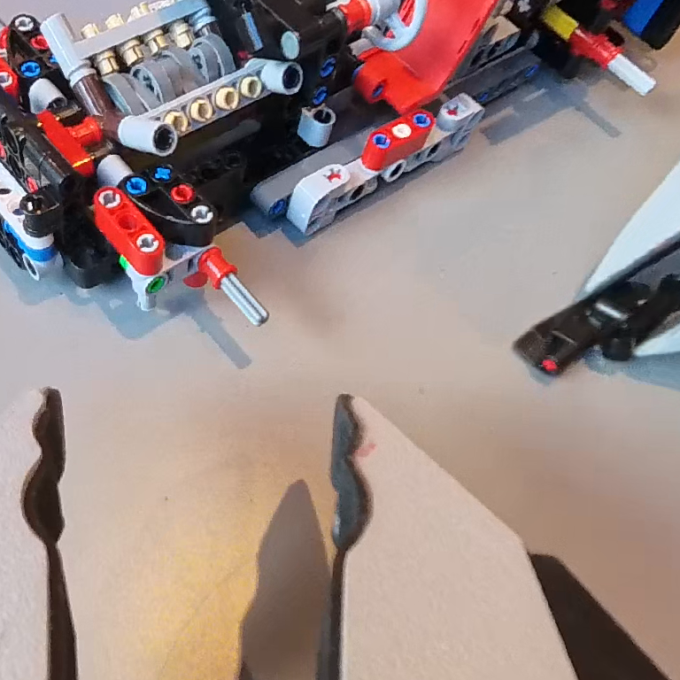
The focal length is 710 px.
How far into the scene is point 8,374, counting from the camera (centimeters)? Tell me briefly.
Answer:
Close to 17.0 cm.
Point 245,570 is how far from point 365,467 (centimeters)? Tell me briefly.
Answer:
My estimate is 6.7 cm.
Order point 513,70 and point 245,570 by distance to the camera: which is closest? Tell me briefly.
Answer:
Point 245,570 is in front.
